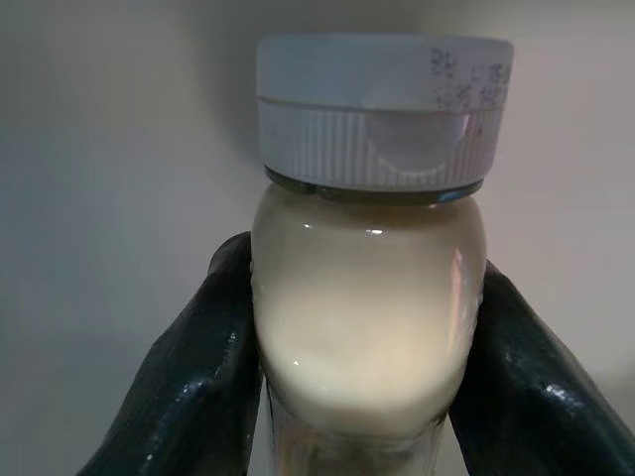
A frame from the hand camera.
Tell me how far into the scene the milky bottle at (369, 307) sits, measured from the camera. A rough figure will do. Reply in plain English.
The camera sees the milky bottle at (369, 307) at a depth of 6 centimeters.

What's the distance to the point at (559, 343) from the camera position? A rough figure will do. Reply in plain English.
The depth of the point at (559, 343) is 6 centimeters.

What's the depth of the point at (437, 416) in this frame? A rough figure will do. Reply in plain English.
From where the picture was taken, the point at (437, 416) is about 6 centimeters away.

